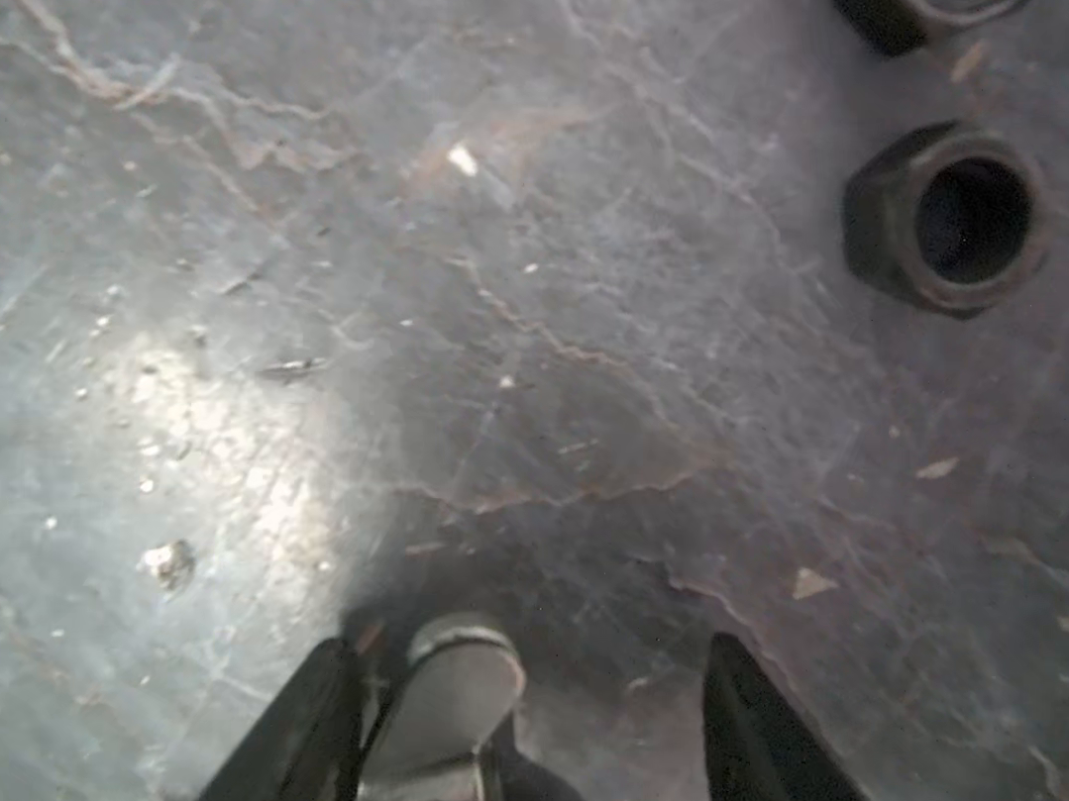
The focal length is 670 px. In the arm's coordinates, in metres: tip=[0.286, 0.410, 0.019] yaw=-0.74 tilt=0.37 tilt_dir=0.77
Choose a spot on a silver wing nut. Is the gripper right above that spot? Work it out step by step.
Silver wing nut: at (472, 775)
Spot straight below the gripper: (525, 683)
Gap right in the image ≈ -0.008 m
Gap up in the image ≈ -0.010 m
Image right, in the arm's axes = (cos(yaw), sin(yaw)) = (cos(-0.74), sin(-0.74)) = (0.738, -0.674)
Image up, in the arm's axes = (-sin(yaw), cos(yaw)) = (0.674, 0.738)
Move = gap right × image right + gap up × image up = -0.008 × (0.738, -0.674) + (-0.010) × (0.674, 0.738) = (-0.013, -0.002) m
Target = tip + move = (0.286, 0.410) + (-0.013, -0.002) = (0.273, 0.408) m
Distance to move = √((-0.013)² + (-0.002)²) = 0.013 m
Lined up (within 0.02 m)? 0.013 < 0.02, so yes
